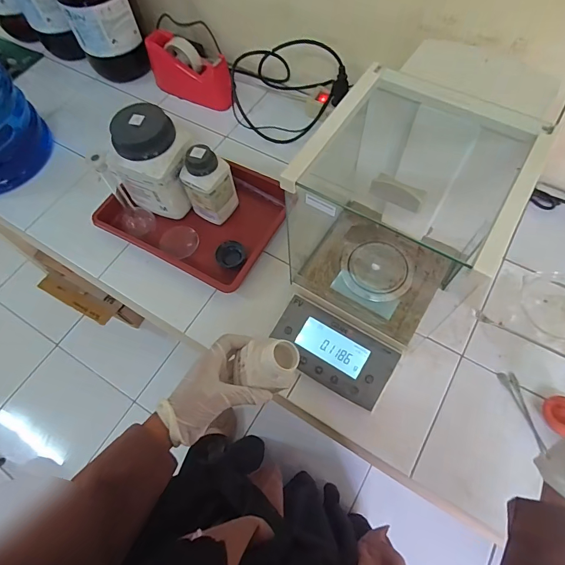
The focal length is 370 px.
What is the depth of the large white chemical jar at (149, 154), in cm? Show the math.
Edges: (149, 102), (149, 211)
True size ≈ 19.4 cm
Apparent size = 211 - 102 = 109 px
Distance from the camera = focal length * true size / apparent size = 370 * 19.4 / 109 = 65.9 cm
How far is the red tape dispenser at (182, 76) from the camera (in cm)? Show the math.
Edges: (147, 53), (231, 91)
True size ≈ 21.1 cm
Apparent size = sqrt((231 - 147)^2 + (91 - 53)^2) = 92 px
Distance from the camera = focal length * true size / apparent size = 370 * 21.1 / 92 = 84.9 cm
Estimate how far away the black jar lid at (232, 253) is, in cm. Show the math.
Edges: (215, 255), (247, 255)
True size ≈ 5.7 cm
Apparent size = 247 - 215 = 32 px
Distance from the camera = focal length * true size / apparent size = 370 * 5.7 / 32 = 65.9 cm
